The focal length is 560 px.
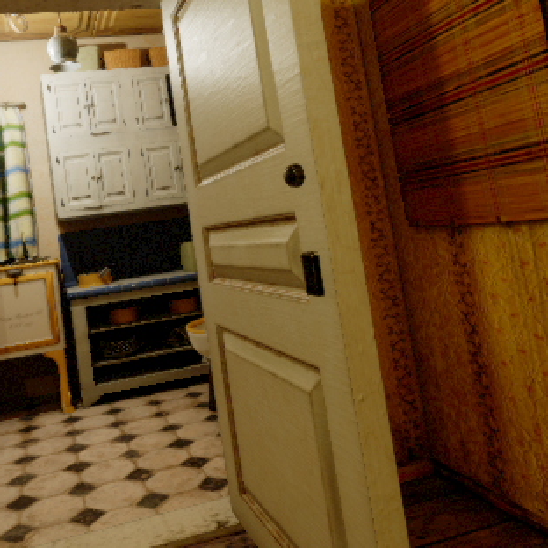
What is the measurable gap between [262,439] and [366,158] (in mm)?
1256

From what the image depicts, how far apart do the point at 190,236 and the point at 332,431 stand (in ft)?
11.9

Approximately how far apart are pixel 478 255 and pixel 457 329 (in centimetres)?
33

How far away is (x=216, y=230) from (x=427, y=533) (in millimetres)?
1247

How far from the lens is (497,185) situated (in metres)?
1.93

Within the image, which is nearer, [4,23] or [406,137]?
[406,137]

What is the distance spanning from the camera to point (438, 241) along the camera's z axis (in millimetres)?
2291

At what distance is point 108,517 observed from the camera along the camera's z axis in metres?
2.44

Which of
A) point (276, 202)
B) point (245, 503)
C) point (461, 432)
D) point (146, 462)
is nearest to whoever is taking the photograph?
point (276, 202)

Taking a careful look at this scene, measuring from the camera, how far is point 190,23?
6.04 feet

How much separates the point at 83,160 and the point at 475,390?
301 cm

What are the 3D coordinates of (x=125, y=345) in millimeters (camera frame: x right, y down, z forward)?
(-1126, 514, 4196)

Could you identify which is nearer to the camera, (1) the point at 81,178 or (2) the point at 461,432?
(2) the point at 461,432

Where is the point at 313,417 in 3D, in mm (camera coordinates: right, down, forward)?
(80, 334, 1480)

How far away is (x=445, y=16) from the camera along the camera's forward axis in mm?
1949

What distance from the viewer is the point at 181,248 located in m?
4.56

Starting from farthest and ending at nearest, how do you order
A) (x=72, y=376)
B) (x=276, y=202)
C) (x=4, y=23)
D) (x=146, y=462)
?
(x=72, y=376) → (x=4, y=23) → (x=146, y=462) → (x=276, y=202)

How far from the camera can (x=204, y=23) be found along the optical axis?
1.71 meters

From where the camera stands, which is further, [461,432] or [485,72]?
[461,432]

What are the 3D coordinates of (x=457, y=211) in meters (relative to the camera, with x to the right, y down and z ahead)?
(0.63, -0.24, 2.12)

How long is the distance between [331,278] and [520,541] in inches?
53.3

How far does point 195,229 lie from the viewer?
2201mm

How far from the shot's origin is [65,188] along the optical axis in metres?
3.97
